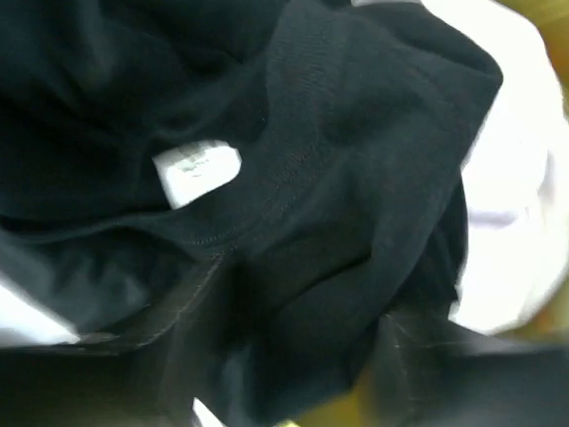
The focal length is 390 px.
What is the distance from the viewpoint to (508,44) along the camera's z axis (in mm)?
201

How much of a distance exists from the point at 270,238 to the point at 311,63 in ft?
0.195

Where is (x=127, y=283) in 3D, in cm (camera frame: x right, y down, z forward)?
(-7.2, 3.2, 17.8)

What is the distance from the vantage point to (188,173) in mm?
185

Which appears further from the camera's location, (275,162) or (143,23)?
(143,23)

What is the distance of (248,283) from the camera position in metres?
0.139

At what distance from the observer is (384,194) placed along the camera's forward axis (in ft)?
0.362

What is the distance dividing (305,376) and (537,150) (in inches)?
5.81

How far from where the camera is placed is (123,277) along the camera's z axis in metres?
0.179

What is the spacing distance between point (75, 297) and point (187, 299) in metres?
0.109

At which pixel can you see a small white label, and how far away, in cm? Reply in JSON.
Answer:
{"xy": [197, 172], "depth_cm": 18.4}

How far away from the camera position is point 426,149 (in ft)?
0.347

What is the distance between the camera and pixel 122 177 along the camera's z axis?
0.614ft

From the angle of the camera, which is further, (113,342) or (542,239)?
(542,239)

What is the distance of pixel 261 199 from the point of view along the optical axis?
141 millimetres

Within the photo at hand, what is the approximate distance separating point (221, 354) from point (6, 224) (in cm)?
11.7

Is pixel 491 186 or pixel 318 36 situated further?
pixel 491 186

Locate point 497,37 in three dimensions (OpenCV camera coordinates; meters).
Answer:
(0.112, -0.092, 0.201)
